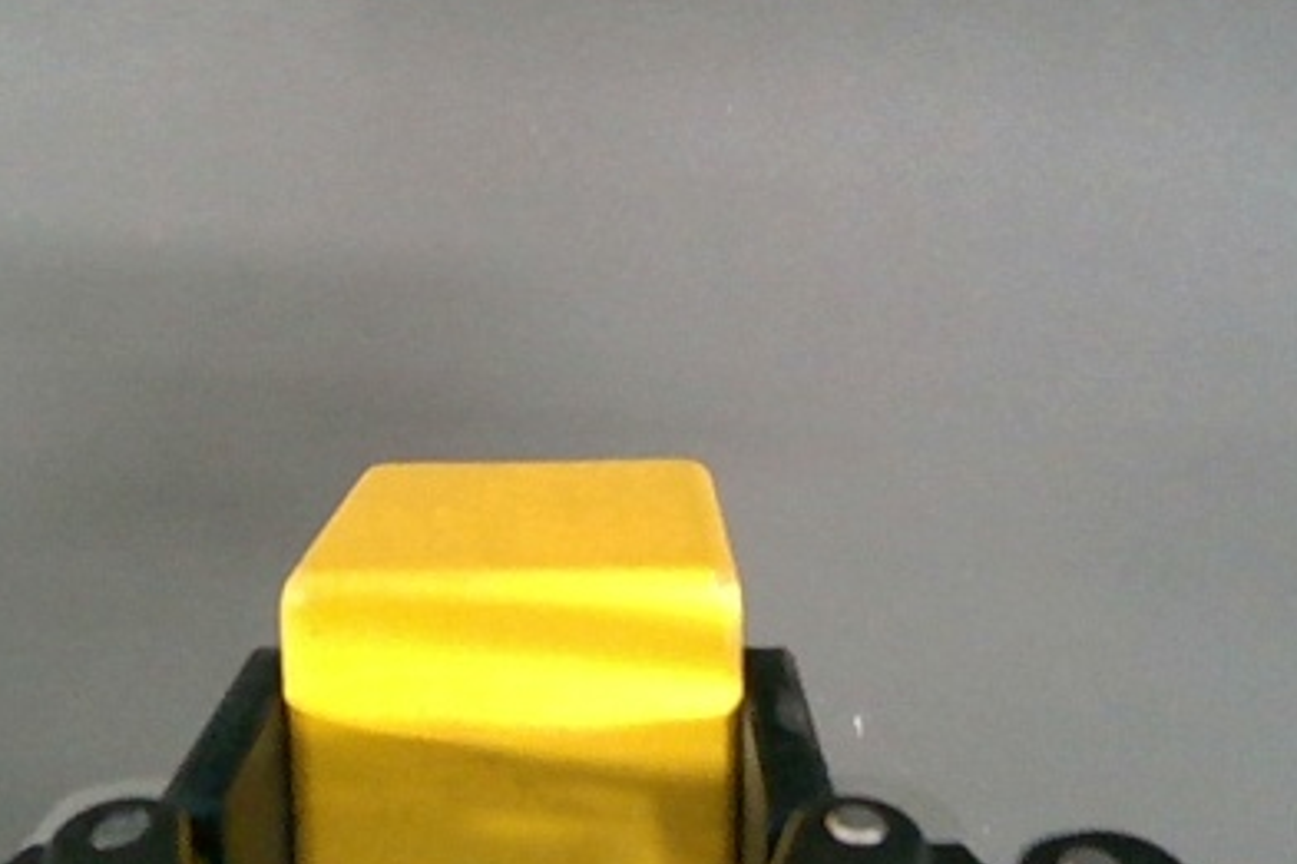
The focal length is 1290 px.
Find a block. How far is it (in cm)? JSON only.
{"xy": [514, 723], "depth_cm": 13.6}
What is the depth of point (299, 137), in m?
0.44
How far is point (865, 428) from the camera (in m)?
0.45
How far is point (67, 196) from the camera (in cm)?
44.3
